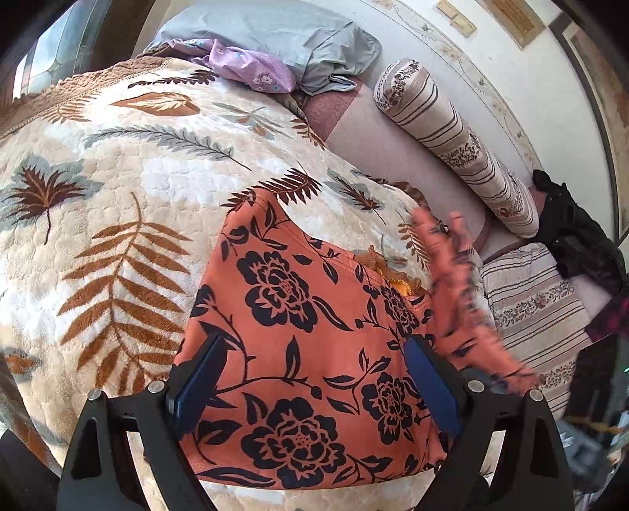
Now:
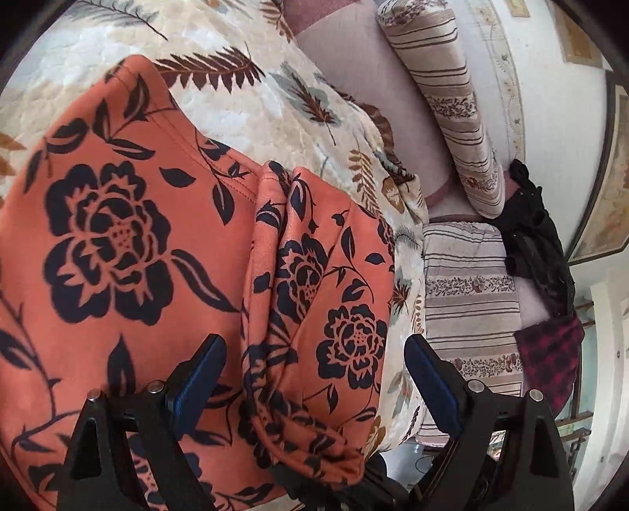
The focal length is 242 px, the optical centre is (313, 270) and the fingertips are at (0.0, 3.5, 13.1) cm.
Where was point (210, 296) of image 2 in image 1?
[336, 321]
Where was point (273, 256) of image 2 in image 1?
[368, 299]
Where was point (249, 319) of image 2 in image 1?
[362, 335]
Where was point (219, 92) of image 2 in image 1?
[298, 204]
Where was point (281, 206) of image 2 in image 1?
[365, 270]
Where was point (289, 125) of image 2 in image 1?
[349, 219]
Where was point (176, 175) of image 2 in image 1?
[301, 258]
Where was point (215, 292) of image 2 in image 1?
[338, 320]
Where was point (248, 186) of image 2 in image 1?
[342, 262]
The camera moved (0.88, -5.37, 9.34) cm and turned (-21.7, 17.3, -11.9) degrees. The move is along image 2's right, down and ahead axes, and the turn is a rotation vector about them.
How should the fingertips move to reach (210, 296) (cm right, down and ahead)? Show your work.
In image 1: (336, 321)
Lens distortion: small
With the camera's turn undone = (336, 321) rotated by (21.7, -17.3, 11.9) degrees = (260, 224)
Shift in y = 224 - 296 = -72 px
Pixels from centre = 224 - 270 = -46 px
Depth = (focal length * move down - pixels from centre * move ahead) / shift = (242 * (-5.37) - (-46) * 9.34) / (-72) = (-1299.54 - (-429.64)) / (-72) = -869.9 / (-72) = 12.1 cm
Right of the camera: about -5.5 cm
Down from the camera: about 1.4 cm
Offset = (right, down, depth) - fingertips = (-5.5, 1.4, 12.1) - (0.0, 3.5, 13.1) = (-5.5, -2.1, -1.0) cm
If I closed now, would that point be between the fingertips? no
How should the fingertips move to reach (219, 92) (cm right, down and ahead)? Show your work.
In image 1: (298, 204)
Lens distortion: too large to triangulate
Depth by eye: about 16.6 cm
Right of the camera: about -8.8 cm
Down from the camera: about -16.6 cm
Offset = (right, down, depth) - fingertips = (-8.8, -16.6, 16.6) - (0.0, 3.5, 13.1) = (-8.8, -20.1, 3.5) cm
If I closed now, would that point be between the fingertips? no
